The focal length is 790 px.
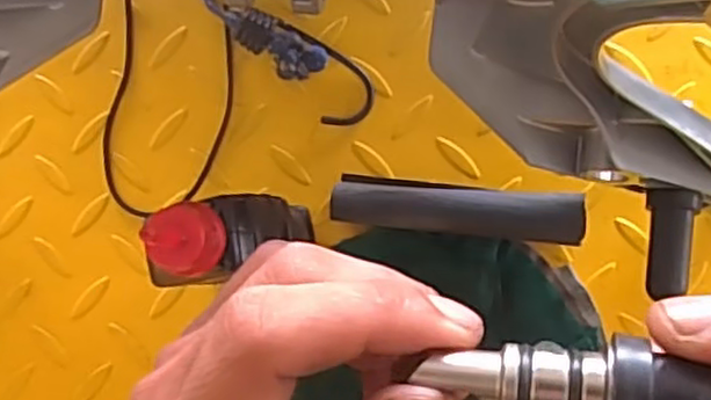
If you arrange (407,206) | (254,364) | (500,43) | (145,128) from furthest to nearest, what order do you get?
(145,128) > (407,206) > (500,43) > (254,364)

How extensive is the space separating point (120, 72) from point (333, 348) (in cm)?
28.8

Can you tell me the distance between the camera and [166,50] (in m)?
0.41

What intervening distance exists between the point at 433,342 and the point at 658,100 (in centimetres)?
17.9

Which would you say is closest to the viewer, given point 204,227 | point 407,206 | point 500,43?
point 204,227

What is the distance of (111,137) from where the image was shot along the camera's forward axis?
405mm

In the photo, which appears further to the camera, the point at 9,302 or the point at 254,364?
the point at 9,302

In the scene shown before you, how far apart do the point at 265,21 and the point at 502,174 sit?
13.9cm

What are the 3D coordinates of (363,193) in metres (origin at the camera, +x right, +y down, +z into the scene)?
(0.004, -0.003, 0.365)

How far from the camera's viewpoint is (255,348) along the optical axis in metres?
0.16

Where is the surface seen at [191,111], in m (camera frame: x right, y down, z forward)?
(-0.084, -0.045, 0.402)

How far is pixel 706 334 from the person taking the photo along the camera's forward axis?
0.15 m

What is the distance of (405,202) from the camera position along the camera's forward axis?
1.200 feet

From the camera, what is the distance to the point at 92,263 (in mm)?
400

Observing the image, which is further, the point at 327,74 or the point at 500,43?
the point at 327,74

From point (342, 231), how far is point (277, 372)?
0.23 meters

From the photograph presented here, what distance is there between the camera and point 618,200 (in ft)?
1.22

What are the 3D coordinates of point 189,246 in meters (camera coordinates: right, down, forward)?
(-0.057, 0.016, 0.268)

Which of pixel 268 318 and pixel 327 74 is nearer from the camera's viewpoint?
pixel 268 318

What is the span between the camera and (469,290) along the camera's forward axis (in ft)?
1.20

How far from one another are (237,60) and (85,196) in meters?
0.10

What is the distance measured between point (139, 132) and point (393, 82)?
133mm

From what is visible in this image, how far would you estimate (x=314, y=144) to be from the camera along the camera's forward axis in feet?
1.29
